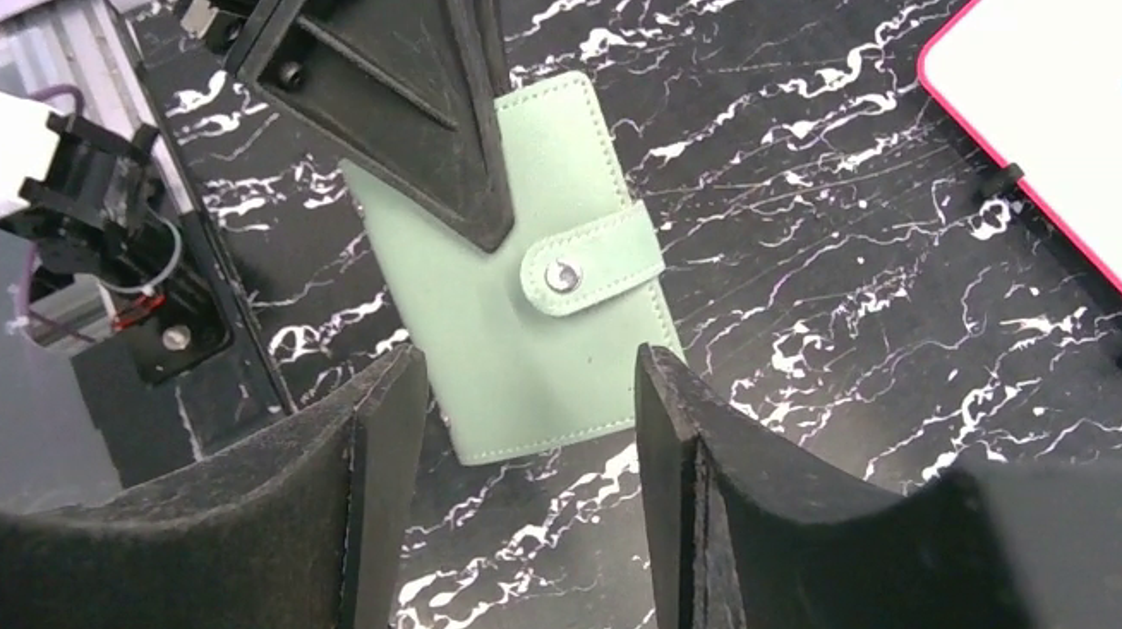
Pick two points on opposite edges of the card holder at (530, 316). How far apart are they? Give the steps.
Real span ≈ 8.0 cm
Edge pixels: (407, 326), (653, 226)
Span in the image = √((653 − 407)² + (326 − 226)²) = 266 px
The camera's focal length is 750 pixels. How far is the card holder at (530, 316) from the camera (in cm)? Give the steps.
Distance = focal length × real span / span in the image = 750 × 8.0 / 266 = 22.6 cm
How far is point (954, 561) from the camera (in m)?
0.037
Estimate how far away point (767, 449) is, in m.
0.089
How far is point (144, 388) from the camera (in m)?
0.539
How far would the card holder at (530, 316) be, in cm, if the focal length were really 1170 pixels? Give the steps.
Distance = focal length × real span / span in the image = 1170 × 8.0 / 266 = 35.2 cm
